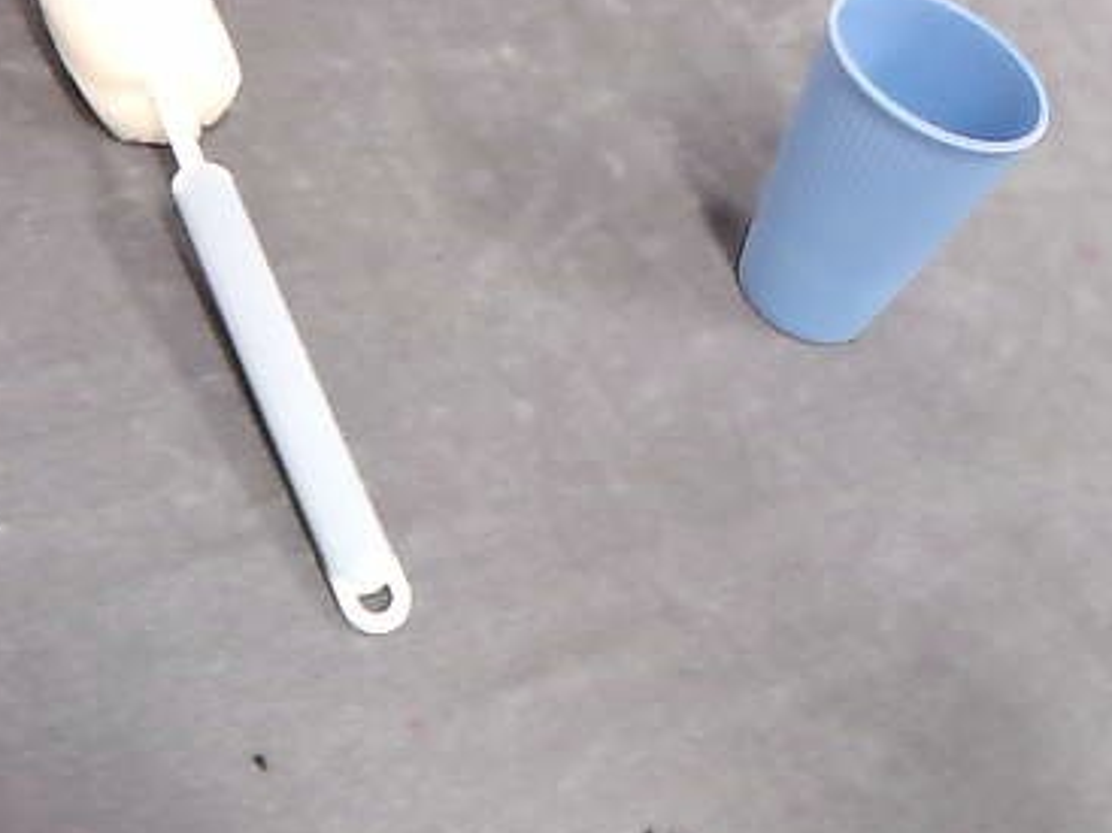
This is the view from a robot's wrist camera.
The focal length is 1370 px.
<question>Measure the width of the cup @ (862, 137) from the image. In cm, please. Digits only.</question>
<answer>7</answer>
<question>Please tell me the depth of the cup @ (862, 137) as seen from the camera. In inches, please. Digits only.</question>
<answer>18</answer>
